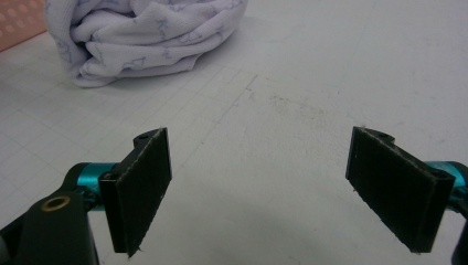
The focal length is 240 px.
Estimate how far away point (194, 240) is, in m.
0.14
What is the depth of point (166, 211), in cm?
15.7
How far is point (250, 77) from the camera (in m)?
0.24
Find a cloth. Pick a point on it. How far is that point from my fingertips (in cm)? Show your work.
Where the fingertips would meet: pixel (252, 146), depth ~ 11.2 cm
Cloth: pixel (138, 39), depth ~ 23.2 cm
Ahead = object depth - fingertip depth = 23.2 - 11.2 = 12.0 cm
Right of the fingertips ~ -10.1 cm
Down from the fingertips ~ -9.7 cm
Straight-line distance = sqrt(ahead**2 + right**2 + down**2) = sqrt(12.0**2 + (-10.1)**2 + (-9.7)**2) = 18.4 cm
